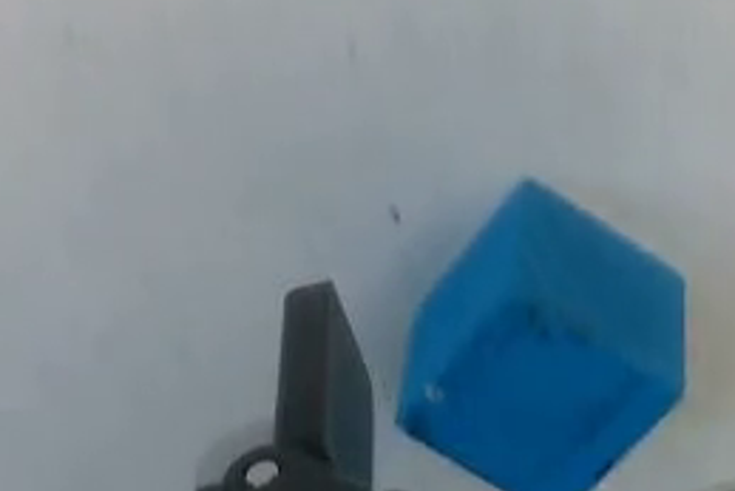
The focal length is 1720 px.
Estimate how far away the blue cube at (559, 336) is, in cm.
42.5
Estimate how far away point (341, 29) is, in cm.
39.9
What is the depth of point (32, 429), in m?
0.485
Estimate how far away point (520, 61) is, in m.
0.399
